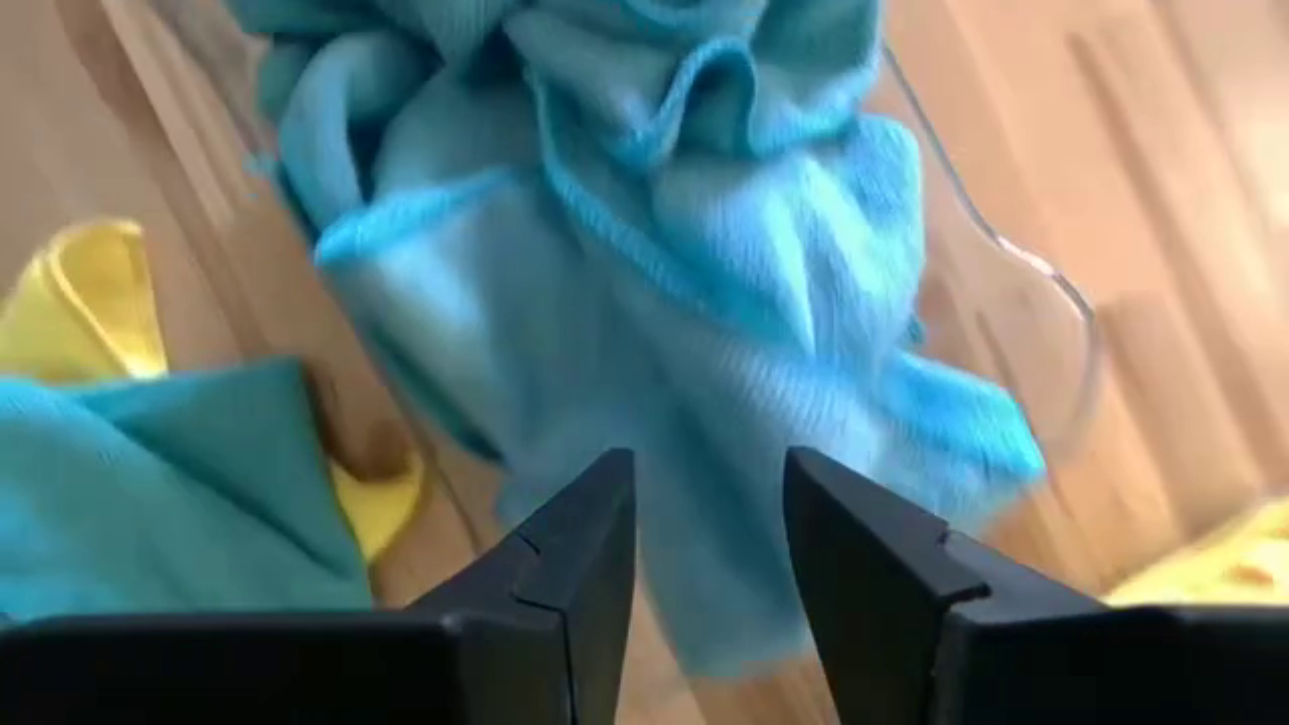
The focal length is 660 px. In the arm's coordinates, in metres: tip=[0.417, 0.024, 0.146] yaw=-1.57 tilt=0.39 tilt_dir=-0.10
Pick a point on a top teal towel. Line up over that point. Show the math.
Top teal towel: pixel (601, 190)
Going straight down, the gripper lands at: (698, 453)
Error right in the picture ≈ -0.022 m
Error up in the picture ≈ 0.058 m
Picture right, in the arm's axes = (cos(yaw), sin(yaw)) = (cos(-1.57), sin(-1.57)) = (0.001, -1.000)
Picture up, in the arm's axes = (-sin(yaw), cos(yaw)) = (1.000, 0.001)
Move = error right * picture right + error up * picture up = -0.022 * (0.001, -1.000) + 0.058 * (1.000, 0.001) = (0.058, 0.022) m
Goal = tip + move = (0.417, 0.024) + (0.058, 0.022) = (0.475, 0.046) m
Length of the move = sqrt(0.058^2 + 0.022^2) = 0.062 m
Lined up already (within 0.02 m)? 0.062 >= 0.02, so no
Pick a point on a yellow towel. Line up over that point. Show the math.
Yellow towel: pixel (77, 313)
Going straight down, the gripper lands at: (698, 453)
Error right in the picture ≈ -0.206 m
Error up in the picture ≈ 0.038 m
Picture right, in the arm's axes = (cos(yaw), sin(yaw)) = (cos(-1.57), sin(-1.57)) = (0.001, -1.000)
Picture up, in the arm's axes = (-sin(yaw), cos(yaw)) = (1.000, 0.001)
Move = error right * picture right + error up * picture up = -0.206 * (0.001, -1.000) + 0.038 * (1.000, 0.001) = (0.038, 0.206) m
Goal = tip + move = (0.417, 0.024) + (0.038, 0.206) = (0.455, 0.230) m
Length of the move = sqrt(0.038^2 + 0.206^2) = 0.209 m
Lined up already (within 0.02 m)? 0.209 >= 0.02, so no
